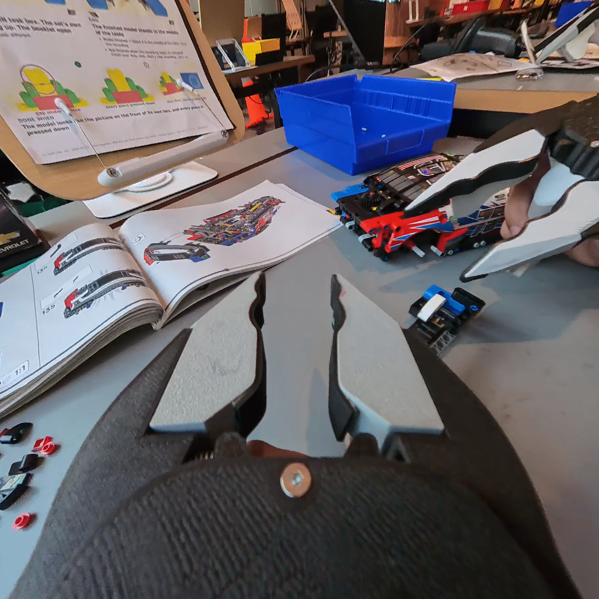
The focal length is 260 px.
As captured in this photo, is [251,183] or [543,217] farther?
[251,183]

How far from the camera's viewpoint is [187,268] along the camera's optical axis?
0.26 m

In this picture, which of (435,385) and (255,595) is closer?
(255,595)

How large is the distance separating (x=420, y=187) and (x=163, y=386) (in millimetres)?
283

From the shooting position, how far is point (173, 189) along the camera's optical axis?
1.526 ft

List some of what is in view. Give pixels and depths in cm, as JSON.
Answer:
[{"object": "blue bin", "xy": [367, 119], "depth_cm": 61.1}, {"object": "grey table", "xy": [524, 392], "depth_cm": 17.7}, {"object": "open instruction booklet", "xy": [191, 245], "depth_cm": 29.3}, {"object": "instruction sheet", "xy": [91, 75], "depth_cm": 33.1}]

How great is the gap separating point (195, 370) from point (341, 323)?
54mm

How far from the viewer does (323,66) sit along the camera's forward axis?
11.431ft

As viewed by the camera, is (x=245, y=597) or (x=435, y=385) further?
(x=435, y=385)

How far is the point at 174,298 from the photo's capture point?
0.788ft

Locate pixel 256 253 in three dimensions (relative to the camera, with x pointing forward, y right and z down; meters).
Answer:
(0.303, -0.051, -0.054)

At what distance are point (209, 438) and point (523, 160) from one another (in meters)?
0.25

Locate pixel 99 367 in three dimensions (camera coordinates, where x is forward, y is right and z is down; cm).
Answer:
(21.7, -16.9, 5.7)

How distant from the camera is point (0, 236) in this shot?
341 mm

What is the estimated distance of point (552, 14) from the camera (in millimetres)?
3526

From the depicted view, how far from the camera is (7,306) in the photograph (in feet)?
0.84

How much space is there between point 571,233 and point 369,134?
57.3 centimetres

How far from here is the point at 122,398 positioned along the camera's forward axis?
2.71 inches
